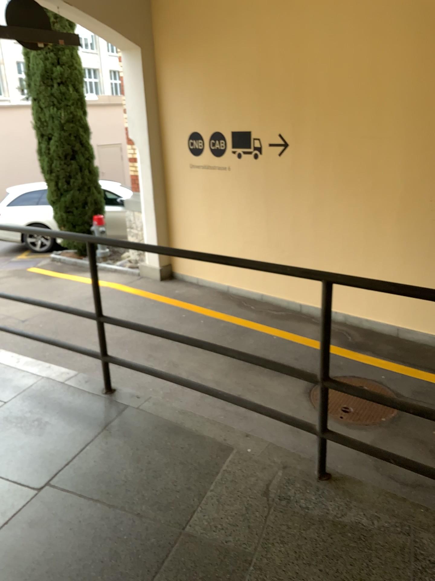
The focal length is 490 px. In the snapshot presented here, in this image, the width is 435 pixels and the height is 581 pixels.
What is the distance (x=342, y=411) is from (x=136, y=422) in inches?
82.4

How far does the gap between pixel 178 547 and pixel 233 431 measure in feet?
2.45

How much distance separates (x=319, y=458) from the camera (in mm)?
2078

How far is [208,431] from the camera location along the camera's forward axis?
2465 mm

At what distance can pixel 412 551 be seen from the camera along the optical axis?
1.76 meters

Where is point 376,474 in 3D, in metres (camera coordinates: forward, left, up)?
(3.20, -1.05, -1.25)

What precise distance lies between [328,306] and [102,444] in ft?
4.36

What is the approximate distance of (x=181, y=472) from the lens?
2.18 meters

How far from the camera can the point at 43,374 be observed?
3078 mm

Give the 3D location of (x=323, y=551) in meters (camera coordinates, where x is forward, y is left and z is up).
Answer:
(1.76, -0.39, -0.97)

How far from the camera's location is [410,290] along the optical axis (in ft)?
5.65

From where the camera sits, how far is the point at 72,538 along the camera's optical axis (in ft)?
6.10

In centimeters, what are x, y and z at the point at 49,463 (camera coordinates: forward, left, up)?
(227, 78, -83)

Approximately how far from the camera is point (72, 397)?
2807mm

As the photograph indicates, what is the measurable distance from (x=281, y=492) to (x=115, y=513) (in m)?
0.68

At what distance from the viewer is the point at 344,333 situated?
16.1ft

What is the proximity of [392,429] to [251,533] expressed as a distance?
7.81 ft
